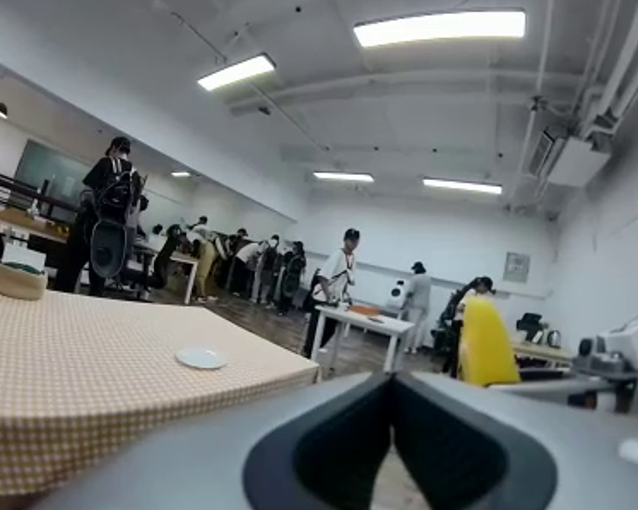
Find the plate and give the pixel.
200,356

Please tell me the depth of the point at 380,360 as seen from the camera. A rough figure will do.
3.5 m

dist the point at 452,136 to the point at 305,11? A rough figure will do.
2.5 m

